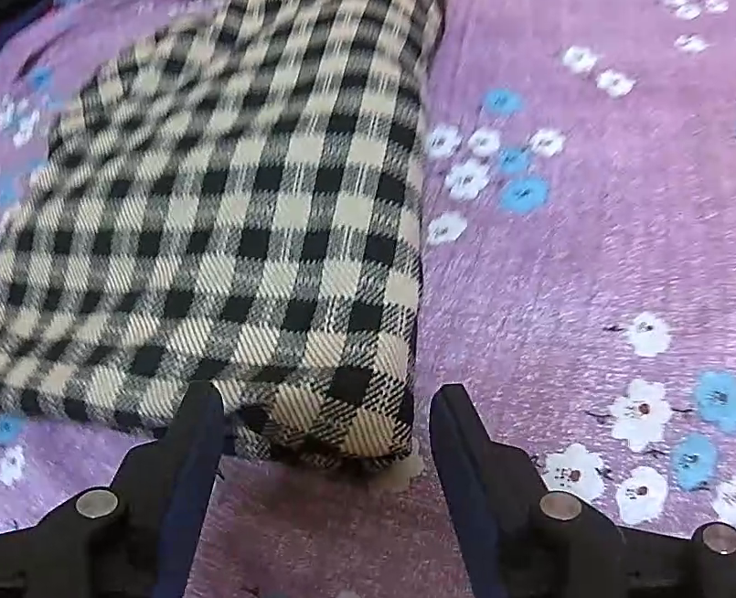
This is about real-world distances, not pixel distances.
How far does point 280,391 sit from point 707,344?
0.528 ft

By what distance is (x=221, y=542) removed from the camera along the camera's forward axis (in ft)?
0.611

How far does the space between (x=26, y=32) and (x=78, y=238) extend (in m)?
0.509

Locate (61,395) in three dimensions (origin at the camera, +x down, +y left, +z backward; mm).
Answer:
(41, 120, -197)

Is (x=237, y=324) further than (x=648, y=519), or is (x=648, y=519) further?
(x=237, y=324)

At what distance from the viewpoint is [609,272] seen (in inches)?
8.84

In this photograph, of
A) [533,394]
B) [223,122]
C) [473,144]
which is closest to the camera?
[533,394]

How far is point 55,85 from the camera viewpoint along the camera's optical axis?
1.645ft

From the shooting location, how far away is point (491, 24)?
370 millimetres

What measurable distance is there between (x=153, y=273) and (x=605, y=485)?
0.196m

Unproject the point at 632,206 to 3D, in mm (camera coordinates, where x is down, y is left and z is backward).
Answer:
(-41, -126, -243)

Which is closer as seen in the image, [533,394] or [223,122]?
[533,394]

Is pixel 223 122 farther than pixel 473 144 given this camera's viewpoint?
No

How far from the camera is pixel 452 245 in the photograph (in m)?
0.257

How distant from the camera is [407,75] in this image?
0.859 ft

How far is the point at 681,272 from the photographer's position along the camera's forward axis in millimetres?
214

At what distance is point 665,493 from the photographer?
162mm

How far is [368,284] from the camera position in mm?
205

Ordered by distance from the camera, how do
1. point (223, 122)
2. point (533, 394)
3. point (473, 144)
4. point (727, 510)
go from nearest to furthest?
1. point (727, 510)
2. point (533, 394)
3. point (223, 122)
4. point (473, 144)

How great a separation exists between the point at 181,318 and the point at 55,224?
0.097 meters

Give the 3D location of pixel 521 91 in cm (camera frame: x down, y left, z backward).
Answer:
(-12.3, -9.5, -31.4)

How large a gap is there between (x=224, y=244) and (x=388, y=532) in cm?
12.8

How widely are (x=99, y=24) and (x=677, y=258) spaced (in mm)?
635
